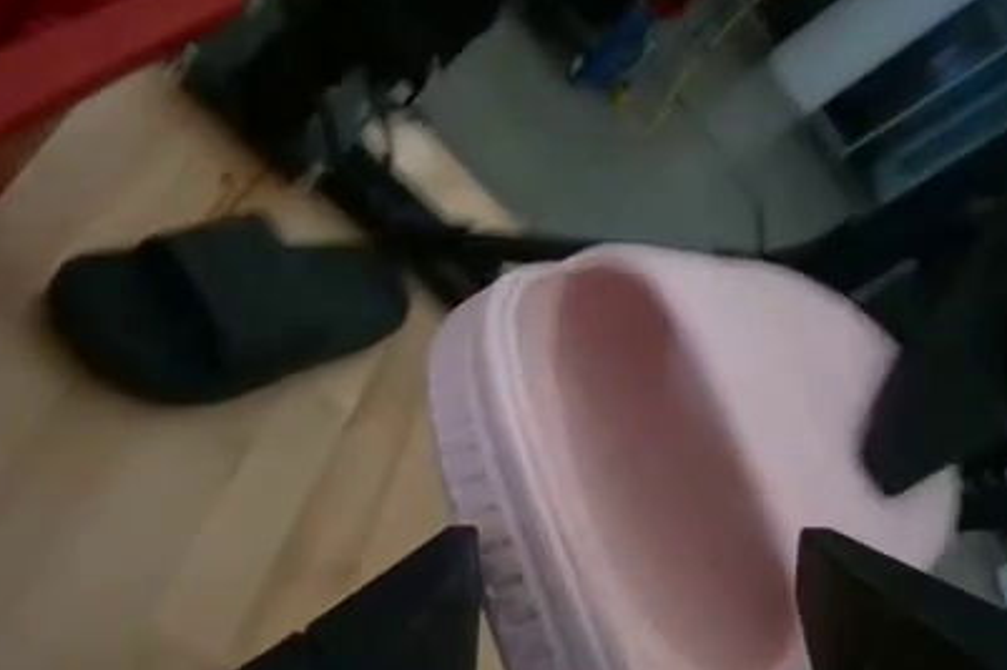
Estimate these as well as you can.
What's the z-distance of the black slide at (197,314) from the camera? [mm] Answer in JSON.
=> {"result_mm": 455}
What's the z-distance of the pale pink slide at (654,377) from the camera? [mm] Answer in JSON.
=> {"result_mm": 140}
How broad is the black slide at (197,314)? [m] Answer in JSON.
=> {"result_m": 0.099}
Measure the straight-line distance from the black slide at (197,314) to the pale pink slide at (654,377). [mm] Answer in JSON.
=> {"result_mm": 390}
